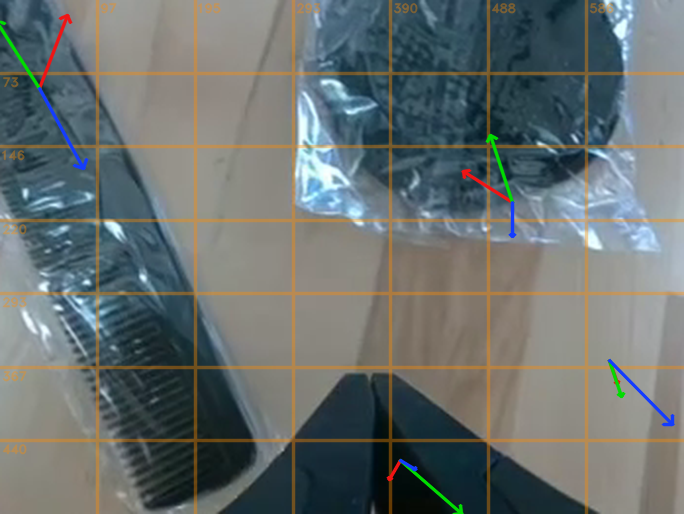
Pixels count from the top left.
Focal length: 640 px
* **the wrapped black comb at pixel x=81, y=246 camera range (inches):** 5.6
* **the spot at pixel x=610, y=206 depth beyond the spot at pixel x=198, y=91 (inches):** 1.1
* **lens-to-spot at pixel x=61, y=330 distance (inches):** 5.5
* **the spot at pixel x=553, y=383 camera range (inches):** 6.8
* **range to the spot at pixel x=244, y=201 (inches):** 6.2
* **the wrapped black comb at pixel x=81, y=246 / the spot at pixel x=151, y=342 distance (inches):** 1.1
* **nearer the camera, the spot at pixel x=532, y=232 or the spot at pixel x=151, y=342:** spot at pixel x=151, y=342
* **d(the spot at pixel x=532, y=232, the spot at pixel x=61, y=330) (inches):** 4.9
